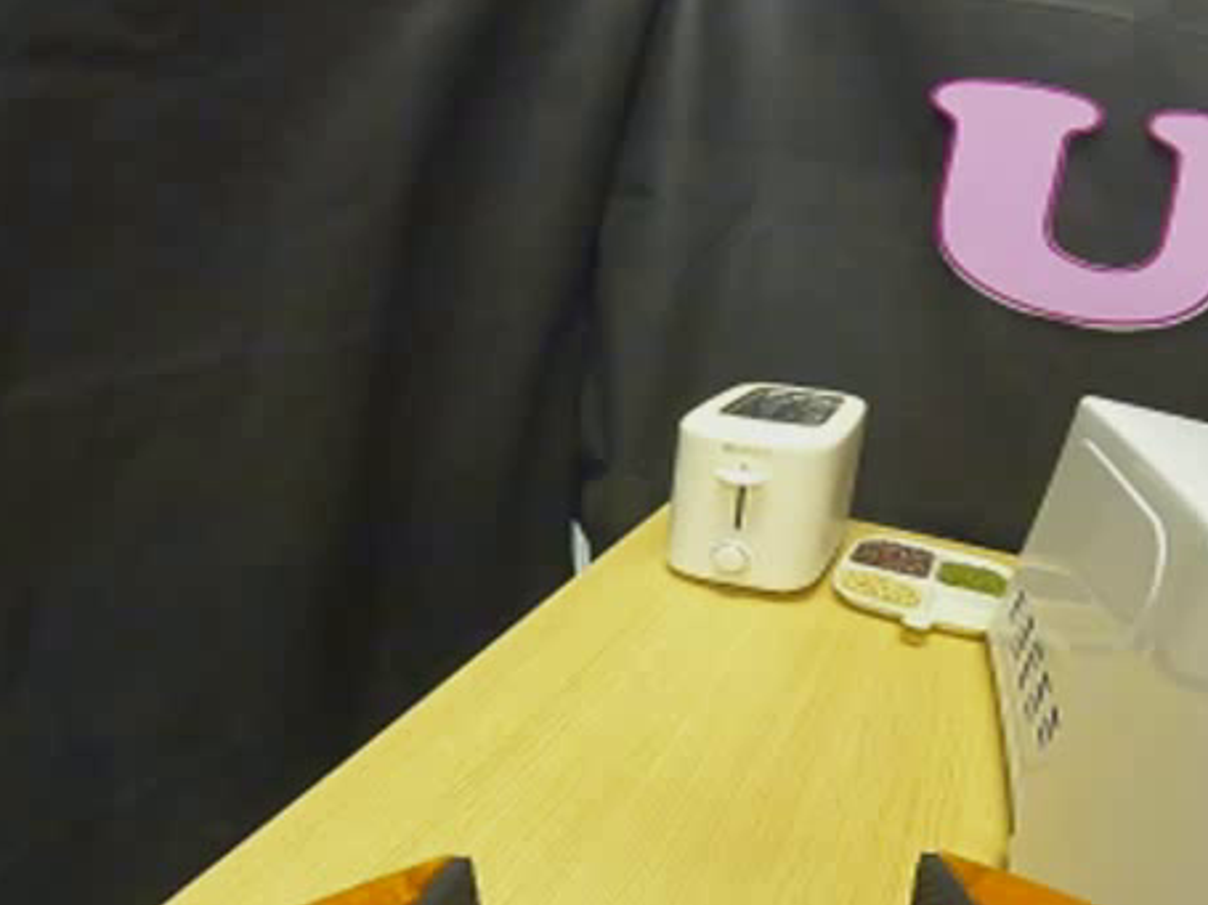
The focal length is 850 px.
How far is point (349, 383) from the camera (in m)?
0.568
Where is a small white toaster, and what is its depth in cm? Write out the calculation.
Location: (765, 481)
Edges: (673, 475), (849, 500)
Size in the image = √((849 − 673)² + (500 − 475)²) = 178 px
Physical size ≈ 13.4 cm
Depth = focal length × physical size / size in the image = 850 × 13.4 / 178 = 64.0 cm
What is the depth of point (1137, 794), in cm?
26.7
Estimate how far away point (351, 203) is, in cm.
50.7
